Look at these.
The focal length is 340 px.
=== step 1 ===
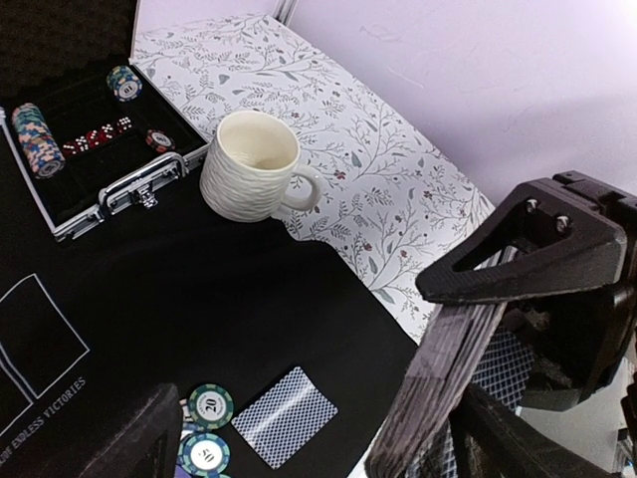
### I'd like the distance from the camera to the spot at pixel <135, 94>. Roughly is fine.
0.39 meters.

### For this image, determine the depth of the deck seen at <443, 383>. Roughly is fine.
0.09 meters.

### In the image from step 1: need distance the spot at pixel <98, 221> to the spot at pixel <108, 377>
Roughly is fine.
0.15 meters.

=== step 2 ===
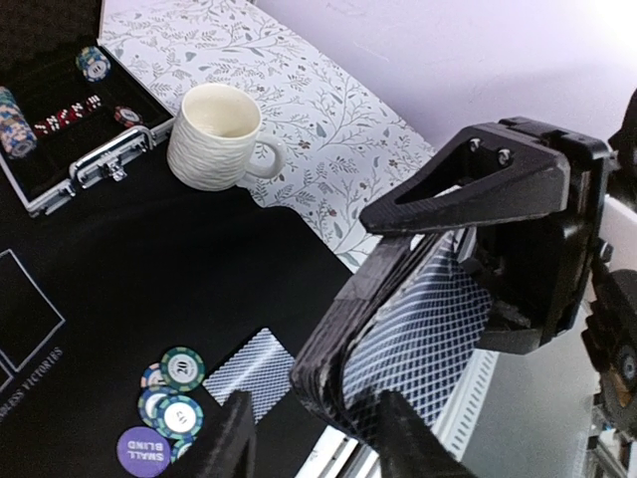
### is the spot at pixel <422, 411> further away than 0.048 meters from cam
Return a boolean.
True

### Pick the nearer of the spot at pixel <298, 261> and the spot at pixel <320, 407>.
The spot at pixel <320, 407>.

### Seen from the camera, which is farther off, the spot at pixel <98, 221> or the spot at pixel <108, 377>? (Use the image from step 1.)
The spot at pixel <98, 221>.

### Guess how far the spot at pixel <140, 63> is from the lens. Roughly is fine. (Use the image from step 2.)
0.43 meters.

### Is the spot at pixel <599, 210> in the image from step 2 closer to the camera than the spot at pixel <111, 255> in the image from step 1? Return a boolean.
True

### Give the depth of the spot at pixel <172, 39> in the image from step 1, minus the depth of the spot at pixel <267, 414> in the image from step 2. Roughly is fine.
0.23 meters.

